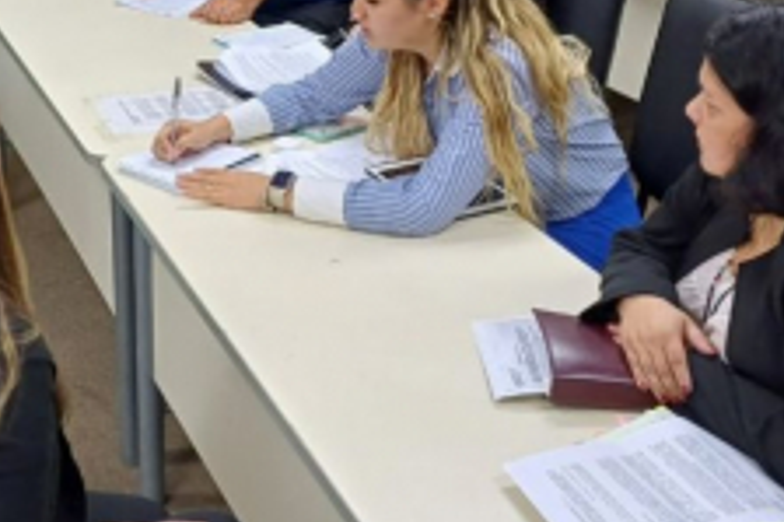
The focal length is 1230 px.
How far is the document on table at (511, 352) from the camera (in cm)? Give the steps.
Edges: (508, 317), (518, 399)
True span ~ 9.6 cm
Span in pixels = sqrt((518 - 508)**2 + (399 - 317)**2) = 83 px
Depth = focal length * true span / span in pixels = 1230 * 9.6 / 83 = 142.3 cm
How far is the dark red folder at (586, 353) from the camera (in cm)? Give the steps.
Edges: (547, 398), (654, 398)
True span ~ 11.7 cm
Span in pixels = 654 - 547 = 107 px
Depth = focal length * true span / span in pixels = 1230 * 11.7 / 107 = 134.5 cm
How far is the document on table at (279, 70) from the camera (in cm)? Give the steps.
Edges: (215, 60), (331, 54)
True span ~ 22.7 cm
Span in pixels = sqrt((331 - 215)**2 + (60 - 54)**2) = 116 px
Depth = focal length * true span / span in pixels = 1230 * 22.7 / 116 = 240.7 cm
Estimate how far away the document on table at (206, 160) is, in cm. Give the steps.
Edges: (118, 170), (259, 155)
True span ~ 23.0 cm
Span in pixels = sqrt((259 - 118)**2 + (170 - 155)**2) = 142 px
Depth = focal length * true span / span in pixels = 1230 * 23.0 / 142 = 199.2 cm
